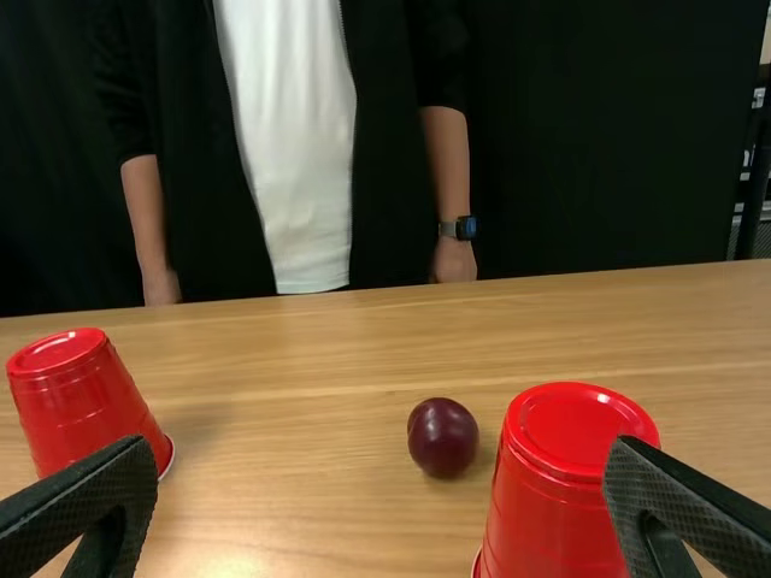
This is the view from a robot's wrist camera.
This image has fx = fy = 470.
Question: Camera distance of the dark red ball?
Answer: Estimated at 31.5 cm.

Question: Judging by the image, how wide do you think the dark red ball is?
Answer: About 4.9 cm.

